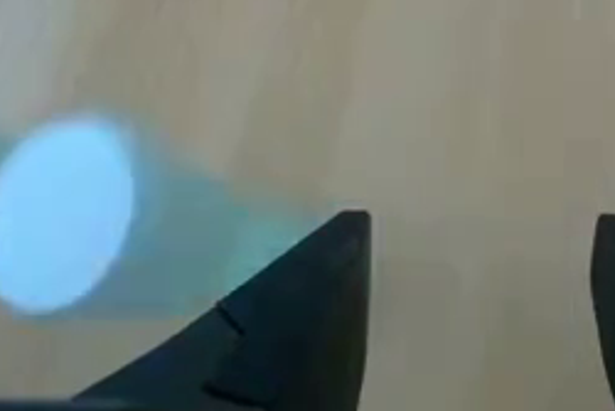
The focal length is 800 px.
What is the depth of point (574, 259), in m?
0.142
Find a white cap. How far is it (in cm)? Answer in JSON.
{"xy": [57, 207], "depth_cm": 10.7}
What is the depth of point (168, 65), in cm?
18.6
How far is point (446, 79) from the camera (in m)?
0.161
